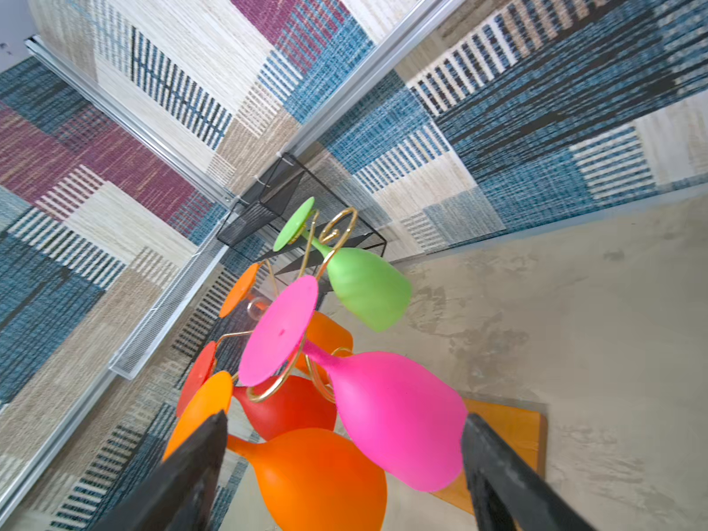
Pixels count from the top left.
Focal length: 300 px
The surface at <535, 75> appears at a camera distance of sixteen inches.
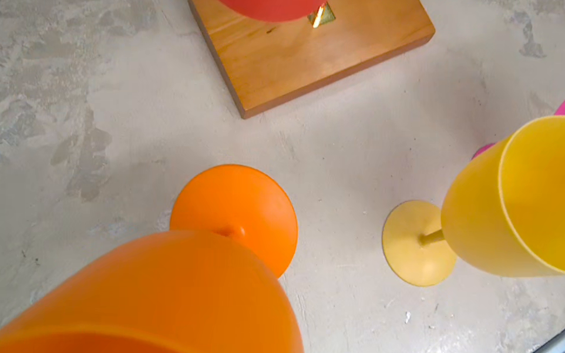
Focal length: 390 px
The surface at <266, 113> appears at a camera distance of fifteen inches.
